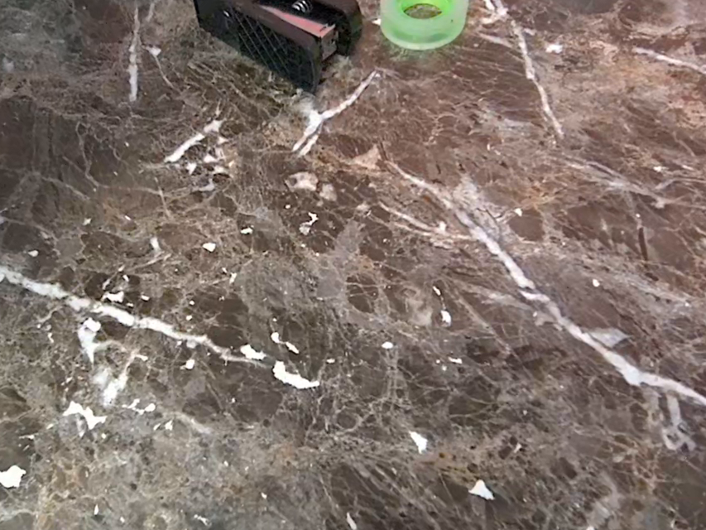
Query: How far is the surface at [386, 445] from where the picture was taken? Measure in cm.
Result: Close to 22.4 cm.
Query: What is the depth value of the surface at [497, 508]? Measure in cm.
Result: The depth is 21.2 cm.
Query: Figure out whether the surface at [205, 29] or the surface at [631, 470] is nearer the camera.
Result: Should be the surface at [631, 470].
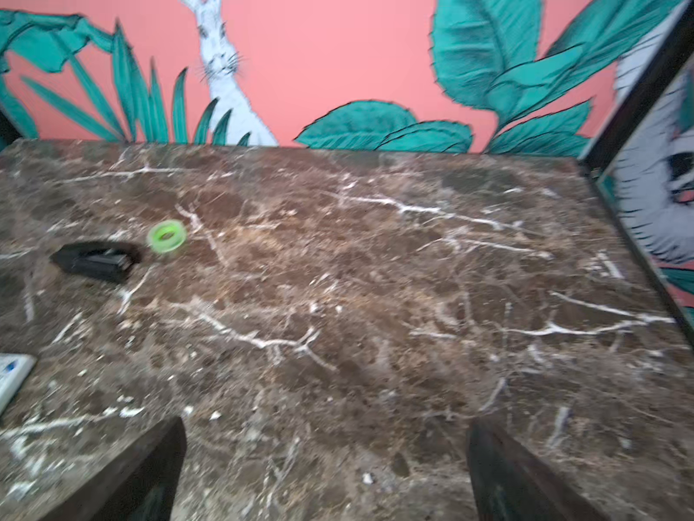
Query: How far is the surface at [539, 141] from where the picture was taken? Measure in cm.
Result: Close to 56.3 cm.
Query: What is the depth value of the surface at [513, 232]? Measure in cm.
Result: The depth is 42.5 cm.
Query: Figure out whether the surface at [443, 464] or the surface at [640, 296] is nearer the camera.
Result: Should be the surface at [443, 464].
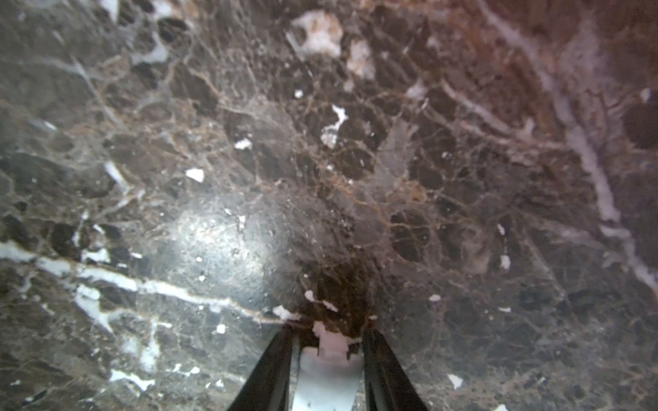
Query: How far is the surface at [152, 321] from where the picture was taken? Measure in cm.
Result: Close to 9.6 cm.
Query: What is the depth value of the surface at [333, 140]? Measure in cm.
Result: The depth is 7.9 cm.
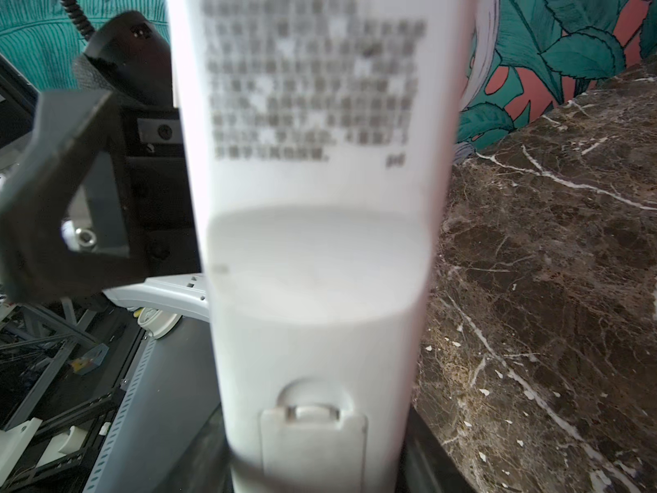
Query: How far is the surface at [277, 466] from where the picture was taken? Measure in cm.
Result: Close to 6.3 cm.
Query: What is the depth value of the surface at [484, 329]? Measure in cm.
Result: The depth is 33.0 cm.
